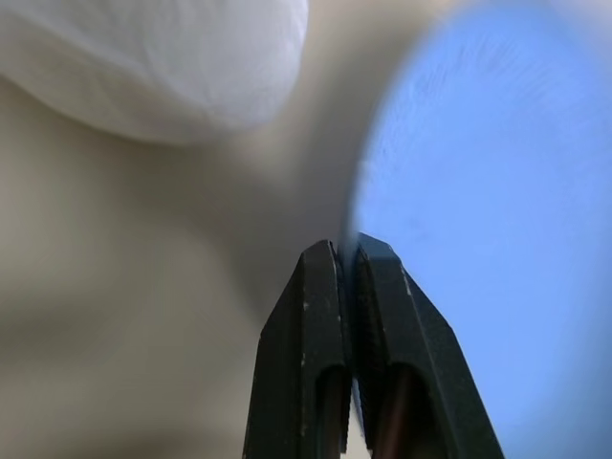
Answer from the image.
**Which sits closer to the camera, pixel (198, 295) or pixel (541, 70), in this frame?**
Pixel (198, 295).

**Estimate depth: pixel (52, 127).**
0.085 m.

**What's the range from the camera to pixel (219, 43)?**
0.077 m.

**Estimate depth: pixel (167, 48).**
0.073 m.

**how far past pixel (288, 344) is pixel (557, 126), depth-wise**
0.099 m.

